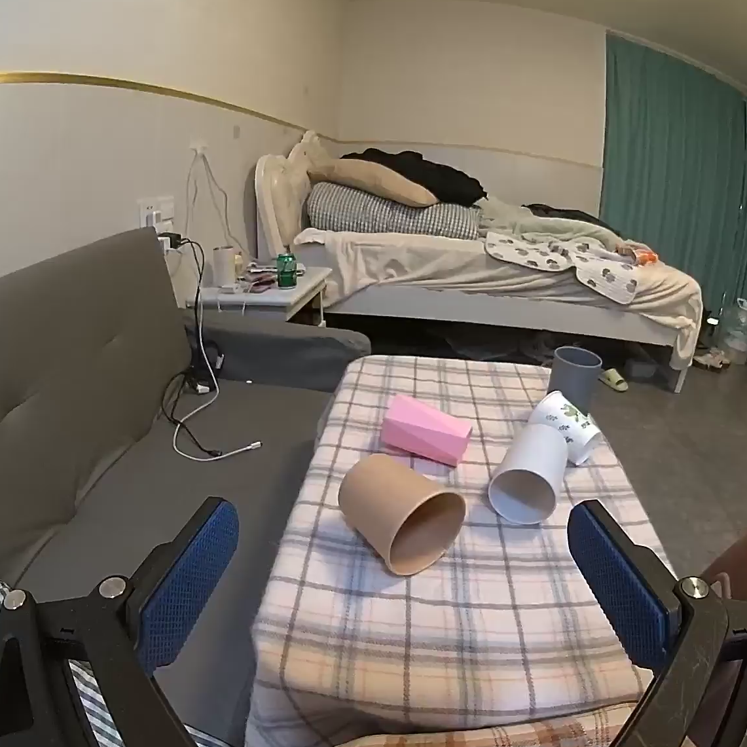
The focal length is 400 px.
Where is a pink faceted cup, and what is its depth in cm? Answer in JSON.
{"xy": [427, 429], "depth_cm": 46.0}
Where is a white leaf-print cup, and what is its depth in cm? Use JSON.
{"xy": [567, 427], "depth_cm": 46.5}
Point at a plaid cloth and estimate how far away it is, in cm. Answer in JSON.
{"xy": [450, 607], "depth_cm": 30.2}
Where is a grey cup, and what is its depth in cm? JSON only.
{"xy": [575, 375], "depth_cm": 51.4}
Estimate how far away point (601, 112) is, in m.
2.370
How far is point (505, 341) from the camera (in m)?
2.055
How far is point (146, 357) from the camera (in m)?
0.828
